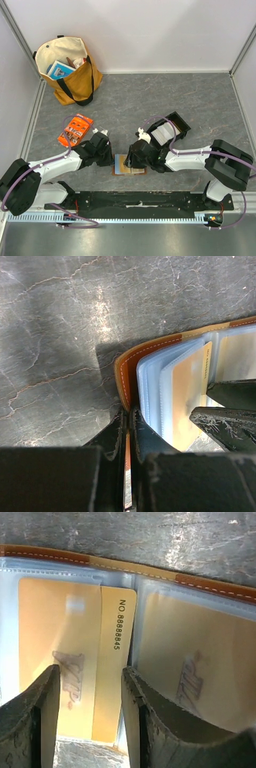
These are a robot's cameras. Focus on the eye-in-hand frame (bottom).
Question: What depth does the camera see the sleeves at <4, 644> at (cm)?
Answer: roughly 15.2 centimetres

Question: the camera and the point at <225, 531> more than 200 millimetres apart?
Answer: no

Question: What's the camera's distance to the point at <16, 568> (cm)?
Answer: roughly 13.7 centimetres

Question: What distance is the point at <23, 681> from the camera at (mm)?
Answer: roughly 159 millimetres

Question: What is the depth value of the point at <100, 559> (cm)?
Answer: roughly 14.3 centimetres

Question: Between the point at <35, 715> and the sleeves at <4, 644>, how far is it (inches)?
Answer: roughly 2.9 inches

